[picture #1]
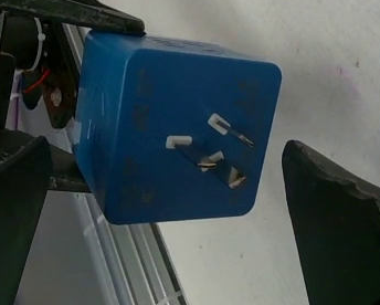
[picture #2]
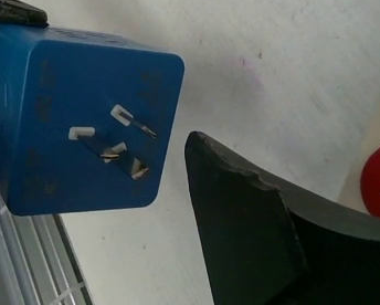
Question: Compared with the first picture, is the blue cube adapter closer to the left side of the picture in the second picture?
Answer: Yes

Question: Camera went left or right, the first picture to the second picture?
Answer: Right

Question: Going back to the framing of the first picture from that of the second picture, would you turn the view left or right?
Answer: Left

